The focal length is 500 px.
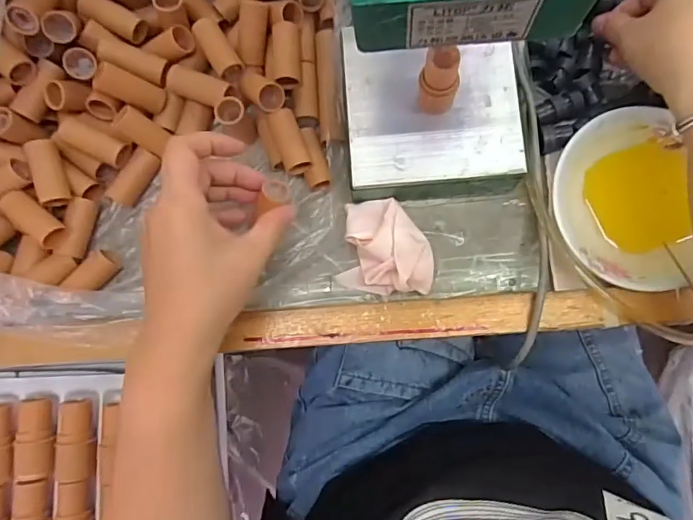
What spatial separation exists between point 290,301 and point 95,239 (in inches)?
6.36

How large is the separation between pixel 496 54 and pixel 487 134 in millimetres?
61

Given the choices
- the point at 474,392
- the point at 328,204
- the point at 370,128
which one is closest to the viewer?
the point at 370,128

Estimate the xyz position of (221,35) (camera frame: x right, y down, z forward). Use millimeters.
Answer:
(-94, -171, 386)

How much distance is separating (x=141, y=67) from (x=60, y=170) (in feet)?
0.32

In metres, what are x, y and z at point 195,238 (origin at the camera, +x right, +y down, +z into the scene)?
(-0.086, -0.012, 0.294)

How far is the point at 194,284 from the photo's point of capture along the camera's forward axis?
0.28 metres

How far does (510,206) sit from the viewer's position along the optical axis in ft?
1.26

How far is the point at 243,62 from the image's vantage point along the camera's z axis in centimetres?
38.9

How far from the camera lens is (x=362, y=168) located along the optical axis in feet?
1.14

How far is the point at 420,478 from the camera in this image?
0.43 meters

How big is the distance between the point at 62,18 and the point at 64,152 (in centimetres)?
9.4

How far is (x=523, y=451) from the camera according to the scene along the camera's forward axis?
0.44m

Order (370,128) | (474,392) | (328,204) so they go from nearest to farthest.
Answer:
(370,128) → (328,204) → (474,392)

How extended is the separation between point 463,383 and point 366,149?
0.706ft

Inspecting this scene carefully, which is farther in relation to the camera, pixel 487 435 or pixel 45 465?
pixel 487 435

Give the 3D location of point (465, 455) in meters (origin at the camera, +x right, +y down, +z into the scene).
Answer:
(0.107, 0.173, 0.441)

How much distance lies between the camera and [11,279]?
350 mm

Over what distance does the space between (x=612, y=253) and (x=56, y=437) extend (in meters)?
0.44

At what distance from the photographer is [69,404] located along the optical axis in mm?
402

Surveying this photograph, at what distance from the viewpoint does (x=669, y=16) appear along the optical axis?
28.8cm

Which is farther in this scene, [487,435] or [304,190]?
[487,435]
